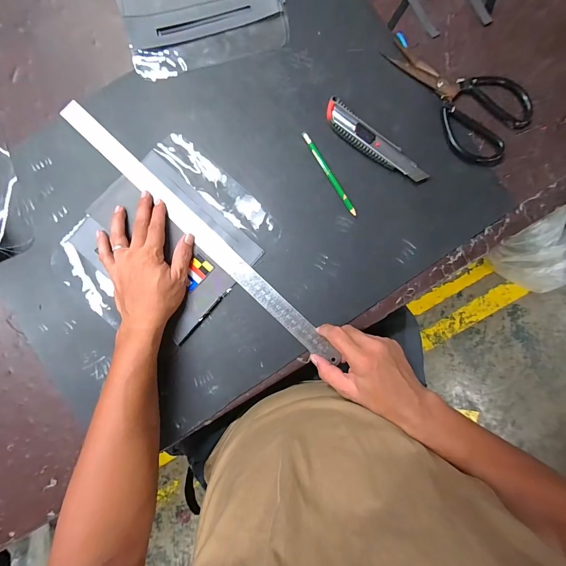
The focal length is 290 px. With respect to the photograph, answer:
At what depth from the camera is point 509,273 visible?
1.12 meters

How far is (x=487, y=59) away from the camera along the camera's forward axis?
0.43 m

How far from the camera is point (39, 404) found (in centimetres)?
40.9

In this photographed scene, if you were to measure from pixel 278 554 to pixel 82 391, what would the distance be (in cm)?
33.3

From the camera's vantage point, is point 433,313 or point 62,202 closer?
point 62,202

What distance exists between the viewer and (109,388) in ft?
1.11

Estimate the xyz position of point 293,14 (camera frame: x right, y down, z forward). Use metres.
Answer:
(0.015, -0.394, 0.431)

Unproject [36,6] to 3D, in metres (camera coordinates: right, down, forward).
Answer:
(-0.367, -0.412, 0.435)

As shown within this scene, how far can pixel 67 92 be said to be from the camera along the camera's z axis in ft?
1.41

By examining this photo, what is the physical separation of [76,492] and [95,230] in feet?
1.03

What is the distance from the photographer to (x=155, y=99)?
1.398 ft

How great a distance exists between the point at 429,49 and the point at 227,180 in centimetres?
35.7

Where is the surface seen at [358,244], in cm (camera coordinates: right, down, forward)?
(10.7, -5.4, 41.6)

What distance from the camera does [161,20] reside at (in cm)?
43.1

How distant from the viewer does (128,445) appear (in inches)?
12.92

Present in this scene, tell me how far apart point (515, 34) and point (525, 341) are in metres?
1.15

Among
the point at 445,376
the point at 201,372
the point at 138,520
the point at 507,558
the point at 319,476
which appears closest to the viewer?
the point at 507,558

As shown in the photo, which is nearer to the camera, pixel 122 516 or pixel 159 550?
pixel 122 516

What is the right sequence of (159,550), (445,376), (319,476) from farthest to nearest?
1. (445,376)
2. (159,550)
3. (319,476)

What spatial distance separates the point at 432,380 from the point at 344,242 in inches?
40.75

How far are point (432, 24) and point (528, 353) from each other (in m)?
1.25

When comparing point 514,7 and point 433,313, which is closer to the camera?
point 514,7

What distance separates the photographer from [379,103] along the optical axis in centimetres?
41.7
